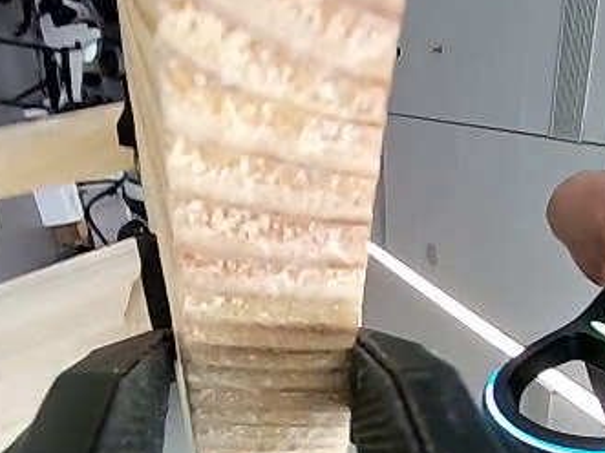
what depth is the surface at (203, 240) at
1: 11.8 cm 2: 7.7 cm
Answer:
2
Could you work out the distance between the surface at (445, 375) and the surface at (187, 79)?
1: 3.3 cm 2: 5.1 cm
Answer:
2
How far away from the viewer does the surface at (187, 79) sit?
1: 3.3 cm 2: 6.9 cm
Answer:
2
